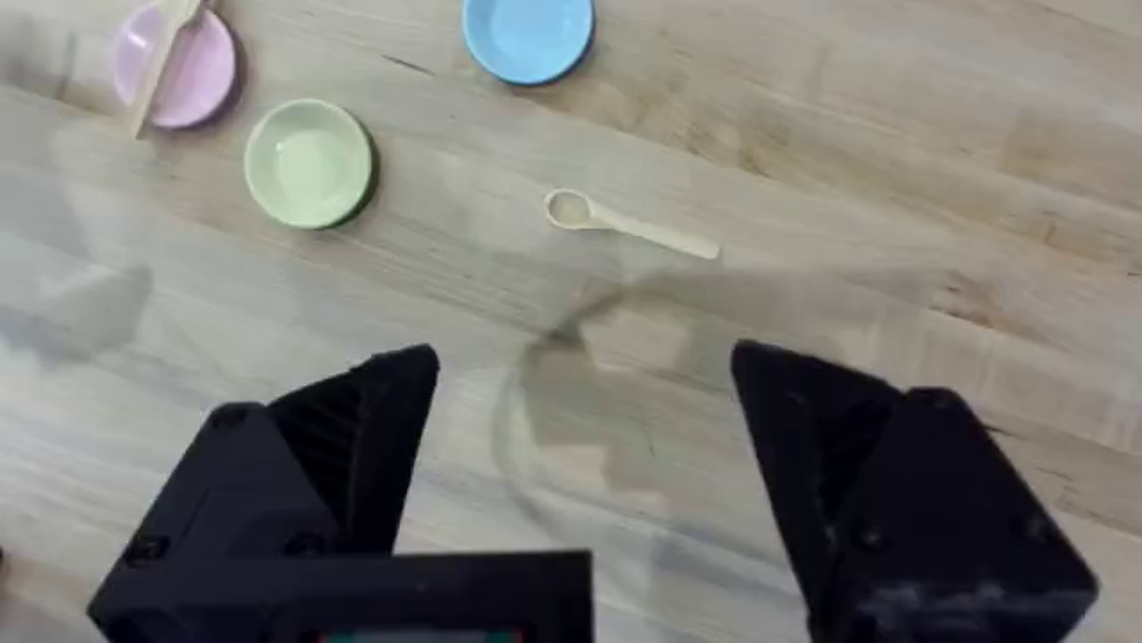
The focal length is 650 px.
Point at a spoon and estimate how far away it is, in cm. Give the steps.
Position in the image: (577, 213)
Edges: (547, 202), (714, 258)
Span in pixels = √((714 − 547)² + (258 − 202)²) = 176 px
True span ≈ 10.9 cm
Distance = focal length × true span ÷ span in pixels = 650 × 10.9 ÷ 176 = 40.3 cm
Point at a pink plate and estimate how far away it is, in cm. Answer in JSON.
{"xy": [204, 61], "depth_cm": 40.9}
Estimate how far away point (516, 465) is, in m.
0.410
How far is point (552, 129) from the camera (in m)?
0.406
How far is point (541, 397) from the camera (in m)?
0.409
